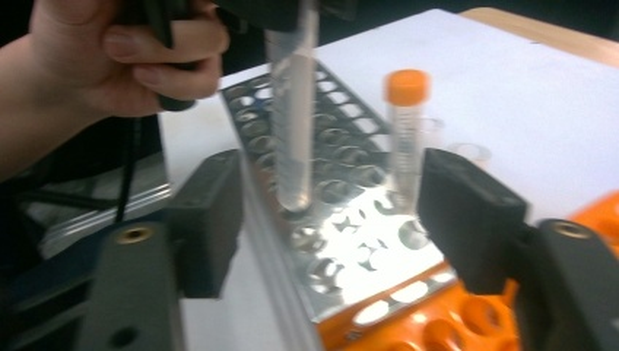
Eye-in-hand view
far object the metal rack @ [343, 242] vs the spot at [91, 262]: the spot at [91, 262]
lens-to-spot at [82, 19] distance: 15.7 cm
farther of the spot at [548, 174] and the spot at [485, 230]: the spot at [548, 174]
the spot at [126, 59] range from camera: 16.3 cm
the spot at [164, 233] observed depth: 6.7 cm
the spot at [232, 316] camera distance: 21.6 cm
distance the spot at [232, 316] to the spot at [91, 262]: 18.9 cm
